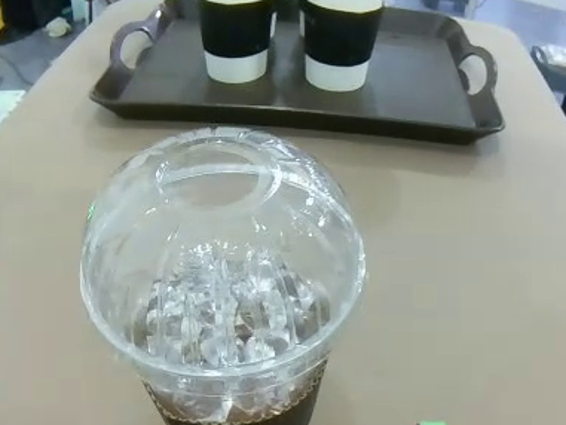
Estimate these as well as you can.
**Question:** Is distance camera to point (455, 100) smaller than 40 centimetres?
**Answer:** no

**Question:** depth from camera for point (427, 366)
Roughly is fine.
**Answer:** 29 centimetres

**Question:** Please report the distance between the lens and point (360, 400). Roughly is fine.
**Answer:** 28 centimetres

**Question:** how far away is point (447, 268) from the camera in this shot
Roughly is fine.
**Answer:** 34 centimetres

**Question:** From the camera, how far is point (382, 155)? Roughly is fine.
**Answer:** 45 centimetres

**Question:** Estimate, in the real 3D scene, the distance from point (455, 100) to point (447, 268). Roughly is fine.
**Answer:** 22 centimetres

